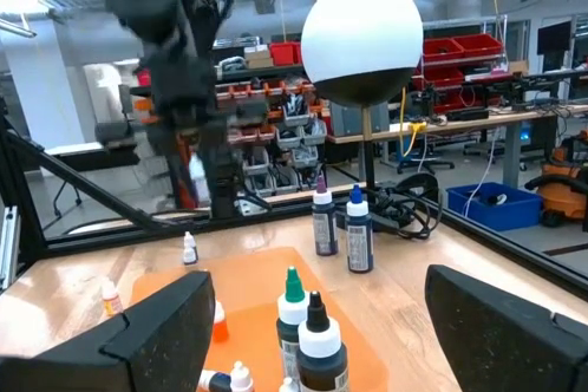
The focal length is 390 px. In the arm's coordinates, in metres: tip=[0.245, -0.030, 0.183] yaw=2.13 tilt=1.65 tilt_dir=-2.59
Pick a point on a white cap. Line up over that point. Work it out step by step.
White cap: pixel (242, 385)
Going straight down, the gripper lands: below the image
Offset right in the image ≈ -0.062 m
Offset up in the image ≈ 0.145 m
Image right, in the arm's axes = (cos(yaw), sin(yaw)) = (cos(2.13), sin(2.13)) = (-0.531, 0.848)
Image up, in the arm's axes = (-sin(yaw), cos(yaw)) = (-0.848, -0.531)
Move = offset right * image right + offset up * image up = -0.062 * (-0.531, 0.848) + 0.145 * (-0.848, -0.531) = (-0.090, -0.130) m
New position = tip + move = (0.245, -0.030) + (-0.090, -0.130) = (0.155, -0.160) m
Length of the move = sqrt((-0.090)^2 + (-0.130)^2) = 0.158 m
Lined up before the move (within 0.02 m)? 0.158 >= 0.02, so no
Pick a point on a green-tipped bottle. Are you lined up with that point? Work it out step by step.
Green-tipped bottle: pixel (295, 299)
Going straight down, the gripper lands: below the image
Offset right in the image ≈ -0.013 m
Offset up in the image ≈ 0.152 m
Image right, in the arm's axes = (cos(yaw), sin(yaw)) = (cos(2.13), sin(2.13)) = (-0.531, 0.848)
Image up, in the arm's axes = (-sin(yaw), cos(yaw)) = (-0.848, -0.531)
Move = offset right * image right + offset up * image up = -0.013 * (-0.531, 0.848) + 0.152 * (-0.848, -0.531) = (-0.122, -0.092) m
New position = tip + move = (0.245, -0.030) + (-0.122, -0.092) = (0.123, -0.122) m
Length of the move = sqrt((-0.122)^2 + (-0.092)^2) = 0.153 m
Lined up (within 0.02 m)? 0.153 >= 0.02, so no
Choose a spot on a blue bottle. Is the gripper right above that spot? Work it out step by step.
Blue bottle: pixel (358, 213)
Going straight down, the gripper lands: below the image
Offset right in the image ≈ 0.071 m
Offset up in the image ≈ 0.373 m
Image right, in the arm's axes = (cos(yaw), sin(yaw)) = (cos(2.13), sin(2.13)) = (-0.531, 0.848)
Image up, in the arm's axes = (-sin(yaw), cos(yaw)) = (-0.848, -0.531)
Move = offset right * image right + offset up * image up = 0.071 * (-0.531, 0.848) + 0.373 * (-0.848, -0.531) = (-0.354, -0.138) m
New position = tip + move = (0.245, -0.030) + (-0.354, -0.138) = (-0.109, -0.168) m
Length of the move = sqrt((-0.354)^2 + (-0.138)^2) = 0.380 m
Lined up (within 0.02 m)? 0.380 >= 0.02, so no
